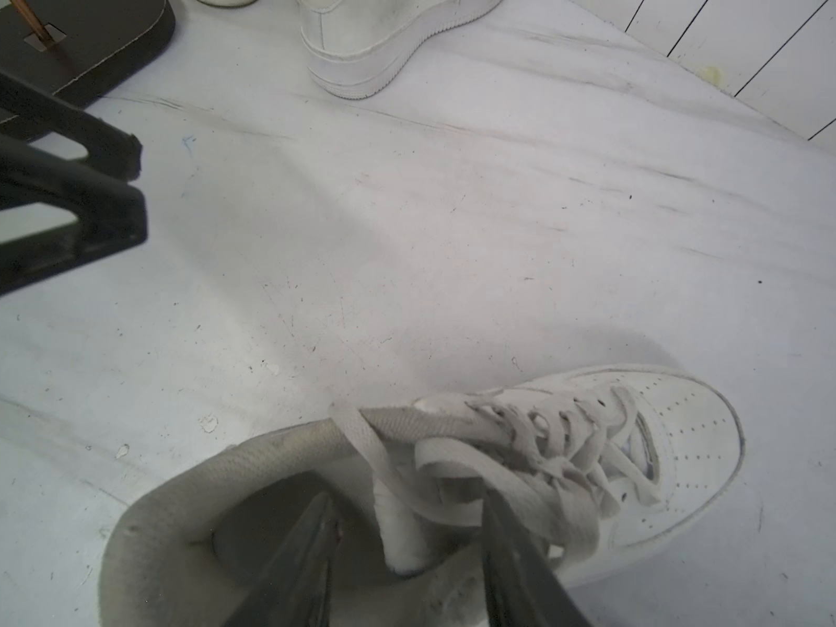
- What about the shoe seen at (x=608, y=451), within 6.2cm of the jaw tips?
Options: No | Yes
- No
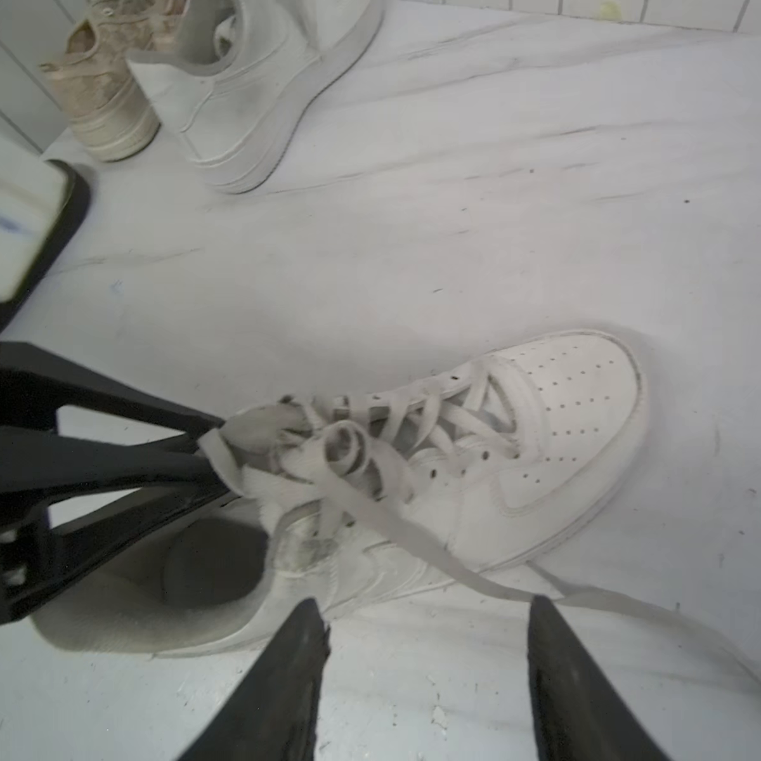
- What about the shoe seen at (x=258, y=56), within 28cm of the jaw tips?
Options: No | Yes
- No
